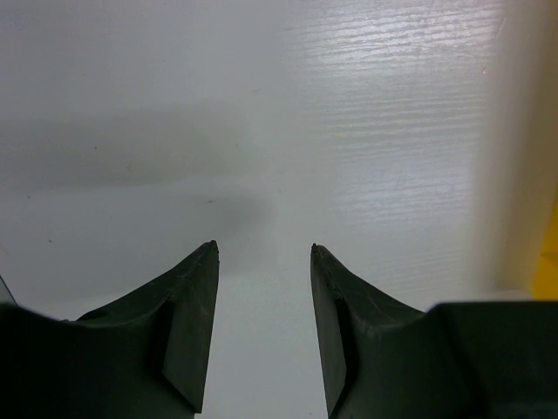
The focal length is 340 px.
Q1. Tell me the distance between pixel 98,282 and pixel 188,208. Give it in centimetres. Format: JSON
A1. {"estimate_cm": 7.5}

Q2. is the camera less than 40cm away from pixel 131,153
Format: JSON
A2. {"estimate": true}

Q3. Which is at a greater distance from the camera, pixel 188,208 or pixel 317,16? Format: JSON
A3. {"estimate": "pixel 188,208"}

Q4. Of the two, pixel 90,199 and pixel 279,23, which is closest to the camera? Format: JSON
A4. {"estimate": "pixel 279,23"}

